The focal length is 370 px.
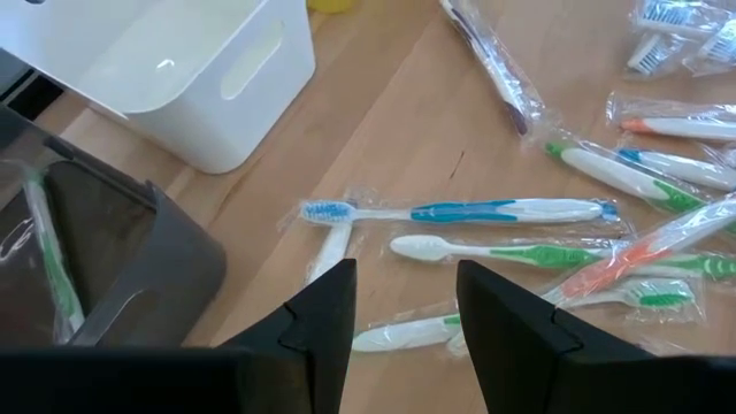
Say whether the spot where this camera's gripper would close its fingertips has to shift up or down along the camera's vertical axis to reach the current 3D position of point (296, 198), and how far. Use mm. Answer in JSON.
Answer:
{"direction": "up", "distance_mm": 27}

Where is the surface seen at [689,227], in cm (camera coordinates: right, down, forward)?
(16.7, 0.9, 19.3)

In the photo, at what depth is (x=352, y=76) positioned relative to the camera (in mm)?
280

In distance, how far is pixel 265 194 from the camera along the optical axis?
0.812 ft

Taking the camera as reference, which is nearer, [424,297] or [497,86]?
[424,297]

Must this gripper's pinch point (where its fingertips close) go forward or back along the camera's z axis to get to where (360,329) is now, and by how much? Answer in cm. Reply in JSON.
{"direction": "forward", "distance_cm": 9.6}

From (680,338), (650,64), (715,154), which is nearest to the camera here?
(680,338)

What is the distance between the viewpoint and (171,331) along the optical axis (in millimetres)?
199

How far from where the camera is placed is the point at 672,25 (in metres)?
0.240

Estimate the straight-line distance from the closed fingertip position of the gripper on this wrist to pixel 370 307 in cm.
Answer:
10.7

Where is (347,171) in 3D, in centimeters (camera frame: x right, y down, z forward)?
(-1.6, -2.6, 24.8)

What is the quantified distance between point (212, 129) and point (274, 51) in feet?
0.202

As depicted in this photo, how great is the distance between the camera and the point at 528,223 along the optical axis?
0.703ft

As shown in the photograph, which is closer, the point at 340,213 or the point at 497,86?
the point at 340,213

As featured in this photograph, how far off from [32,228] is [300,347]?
11.62 inches

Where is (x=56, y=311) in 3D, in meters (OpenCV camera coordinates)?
(-0.191, 0.061, 0.224)

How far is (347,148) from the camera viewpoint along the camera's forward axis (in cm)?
25.5

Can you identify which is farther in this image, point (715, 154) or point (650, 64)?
point (650, 64)

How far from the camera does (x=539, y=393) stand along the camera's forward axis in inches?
2.49

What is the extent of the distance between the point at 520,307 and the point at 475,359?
2.4 cm

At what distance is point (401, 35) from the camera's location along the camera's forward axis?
0.955 ft

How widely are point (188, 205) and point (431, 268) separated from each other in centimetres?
16.7

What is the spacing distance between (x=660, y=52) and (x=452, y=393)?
0.846ft

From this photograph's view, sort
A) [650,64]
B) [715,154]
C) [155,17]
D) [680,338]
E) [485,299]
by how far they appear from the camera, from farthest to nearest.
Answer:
[155,17], [650,64], [715,154], [680,338], [485,299]

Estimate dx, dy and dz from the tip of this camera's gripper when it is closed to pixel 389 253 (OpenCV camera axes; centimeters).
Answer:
(0.0, 0.6, 11.0)

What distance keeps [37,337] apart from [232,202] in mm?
138

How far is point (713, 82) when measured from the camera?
0.796 ft
